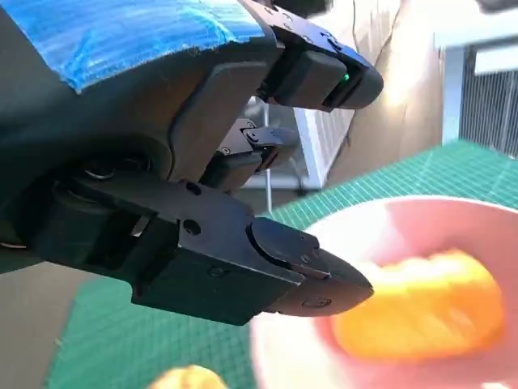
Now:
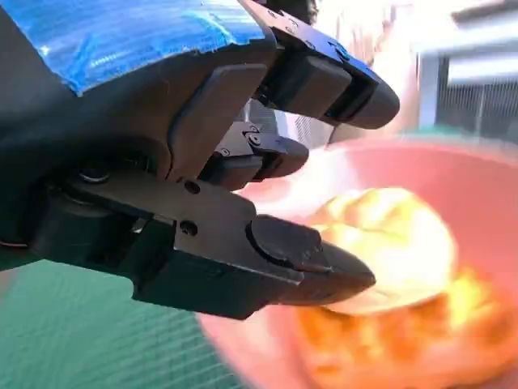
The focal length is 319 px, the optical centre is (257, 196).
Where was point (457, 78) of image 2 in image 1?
[485, 69]
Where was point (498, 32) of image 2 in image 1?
out of view
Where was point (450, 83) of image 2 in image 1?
[477, 71]
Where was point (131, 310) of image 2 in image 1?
[187, 344]
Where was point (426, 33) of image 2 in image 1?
[450, 22]
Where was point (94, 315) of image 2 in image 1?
[154, 349]
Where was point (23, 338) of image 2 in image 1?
[96, 370]
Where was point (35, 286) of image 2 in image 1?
[96, 317]
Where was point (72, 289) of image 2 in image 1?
[130, 321]
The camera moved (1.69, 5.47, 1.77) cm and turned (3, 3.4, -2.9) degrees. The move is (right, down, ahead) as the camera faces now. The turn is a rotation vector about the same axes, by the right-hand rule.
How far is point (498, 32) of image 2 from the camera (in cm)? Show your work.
Match in image 1: out of view, so can't triangulate
Depth by eye ≈ 73.8 cm
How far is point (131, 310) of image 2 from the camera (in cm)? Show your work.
Match in image 1: (187, 344)
Lens distortion: small
Corrected for the turn = (187, 344) rotated by (-3, -3.4, 2.9) degrees = (157, 363)
Shift in y = 363 − 310 = 53 px
Pixels from centre = 363 − 196 = 167 px
Depth = (focal length × move down − pixels from centre × move ahead) / shift = (319 × 5.47 − 167 × 1.77) / 53 = (1744.93 − 295.59) / 53 = 1449.34 / 53 = 27.3 cm
